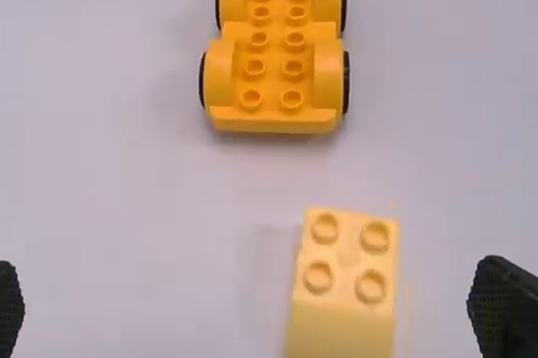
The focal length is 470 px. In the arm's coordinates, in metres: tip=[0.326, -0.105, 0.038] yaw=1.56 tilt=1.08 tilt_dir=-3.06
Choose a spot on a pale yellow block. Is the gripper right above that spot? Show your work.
Pale yellow block: at (343, 303)
Spot straight below the gripper: (281, 340)
Gap right in the image ≈ 0.020 m
Gap up in the image ≈ 0.007 m
Image right, in the arm's axes = (cos(yaw), sin(yaw)) = (cos(1.56), sin(1.56)) = (0.011, 1.000)
Image up, in the arm's axes = (-sin(yaw), cos(yaw)) = (-1.000, 0.011)
Move = gap right × image right + gap up × image up = 0.020 × (0.011, 1.000) + 0.007 × (-1.000, 0.011) = (-0.007, 0.020) m
Goal = tip + move = (0.326, -0.105) + (-0.007, 0.020) = (0.319, -0.085) m
Distance to move = √((-0.007)² + 0.020²) = 0.021 m
Lined up (within 0.02 m)? 0.021 ≥ 0.02, so no
